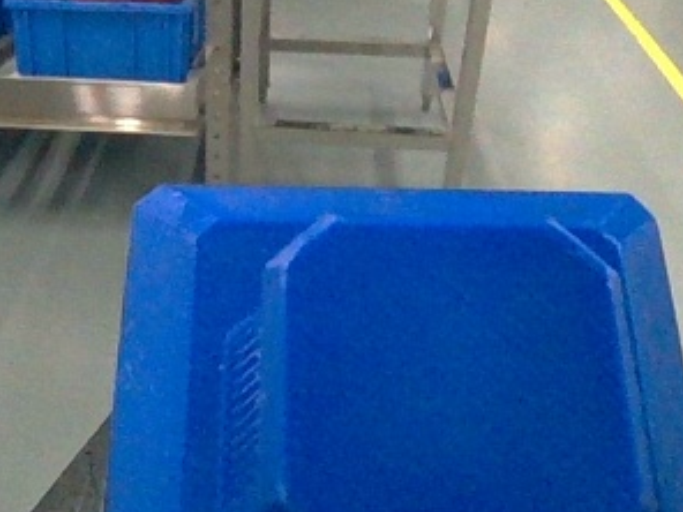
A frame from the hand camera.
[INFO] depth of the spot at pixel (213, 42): 187 cm
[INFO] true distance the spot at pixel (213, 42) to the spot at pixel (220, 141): 22 cm
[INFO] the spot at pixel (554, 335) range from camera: 7 cm
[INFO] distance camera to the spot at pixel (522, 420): 7 cm
